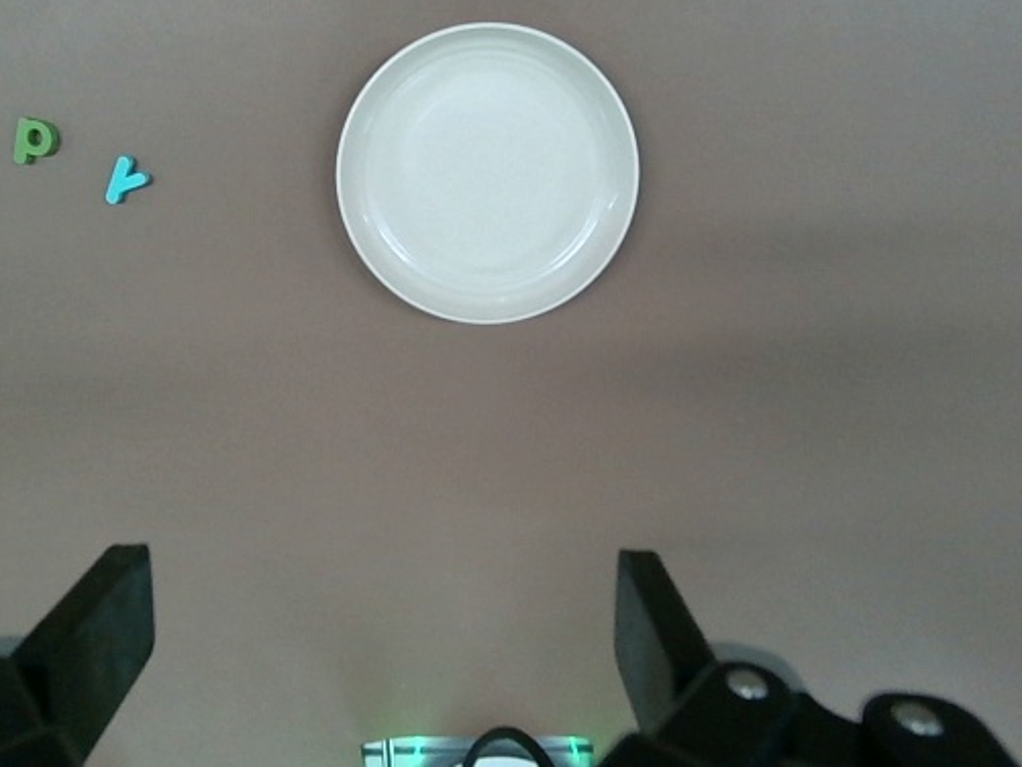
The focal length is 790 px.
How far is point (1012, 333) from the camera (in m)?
0.57
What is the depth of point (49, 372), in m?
0.59
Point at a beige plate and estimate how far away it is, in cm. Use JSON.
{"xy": [486, 170], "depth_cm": 53.8}
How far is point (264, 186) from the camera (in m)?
0.55
